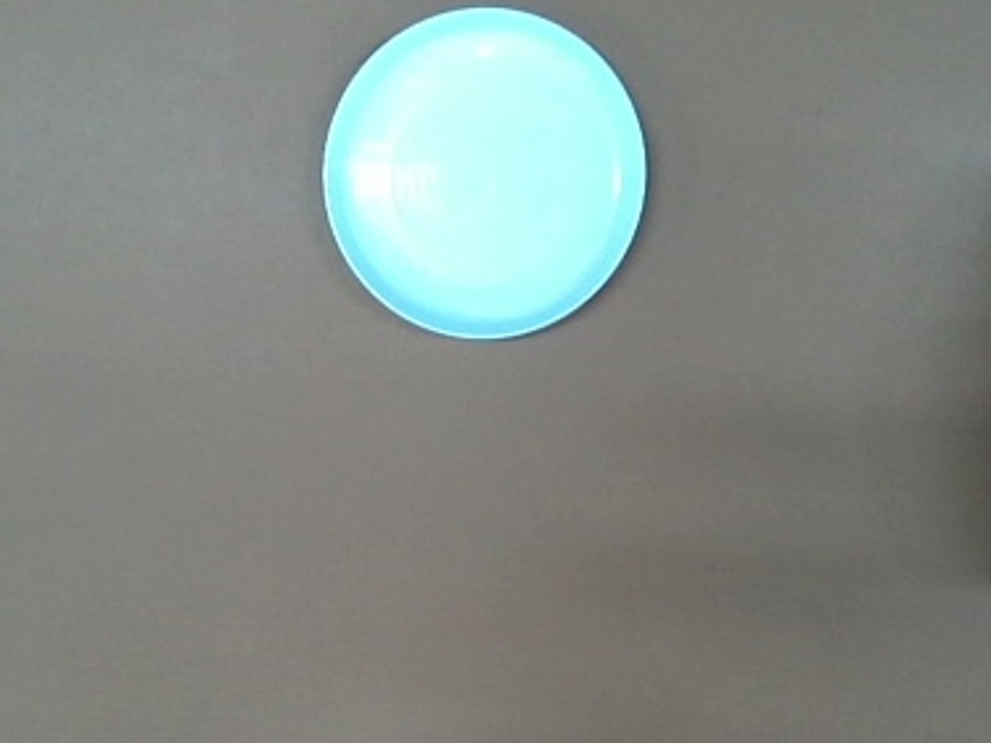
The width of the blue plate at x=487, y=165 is 183 millimetres.
